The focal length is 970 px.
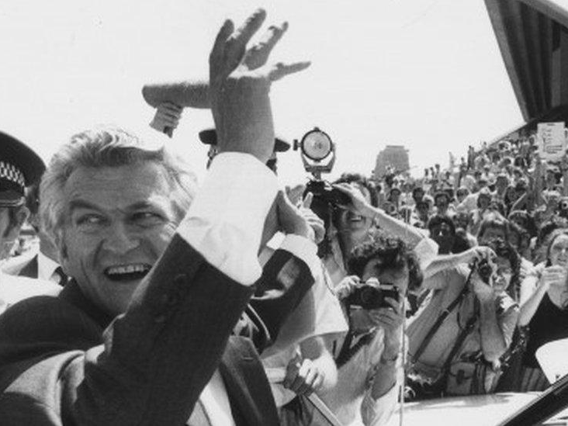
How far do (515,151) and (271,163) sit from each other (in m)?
20.4

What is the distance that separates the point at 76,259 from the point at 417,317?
290cm

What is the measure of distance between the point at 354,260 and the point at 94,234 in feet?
6.72

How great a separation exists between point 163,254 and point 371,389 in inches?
82.5

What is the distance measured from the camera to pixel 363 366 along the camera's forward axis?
9.61ft

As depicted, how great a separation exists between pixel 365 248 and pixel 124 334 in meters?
2.24

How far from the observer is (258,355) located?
4.40 ft

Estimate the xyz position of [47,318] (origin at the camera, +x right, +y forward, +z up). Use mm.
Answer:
(-270, 1119, -121)

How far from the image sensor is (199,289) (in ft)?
3.04

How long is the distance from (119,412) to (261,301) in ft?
2.25

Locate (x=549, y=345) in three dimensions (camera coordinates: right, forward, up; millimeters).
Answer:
(746, 2697, -373)

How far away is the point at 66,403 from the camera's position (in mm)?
1001

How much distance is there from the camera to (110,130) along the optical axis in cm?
122

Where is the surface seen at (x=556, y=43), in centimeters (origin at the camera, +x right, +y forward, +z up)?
(1180, 4155, 735)

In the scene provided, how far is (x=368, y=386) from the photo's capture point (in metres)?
2.96

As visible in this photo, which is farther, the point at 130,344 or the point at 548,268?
the point at 548,268

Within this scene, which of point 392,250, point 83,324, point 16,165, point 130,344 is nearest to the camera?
point 130,344

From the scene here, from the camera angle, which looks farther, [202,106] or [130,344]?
[202,106]

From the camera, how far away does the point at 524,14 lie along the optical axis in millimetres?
38446

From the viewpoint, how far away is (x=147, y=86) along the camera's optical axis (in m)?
1.43

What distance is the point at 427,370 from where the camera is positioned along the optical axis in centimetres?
382

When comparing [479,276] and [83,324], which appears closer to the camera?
[83,324]

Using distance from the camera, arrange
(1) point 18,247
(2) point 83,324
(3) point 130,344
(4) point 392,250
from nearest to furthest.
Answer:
(3) point 130,344 < (2) point 83,324 < (4) point 392,250 < (1) point 18,247
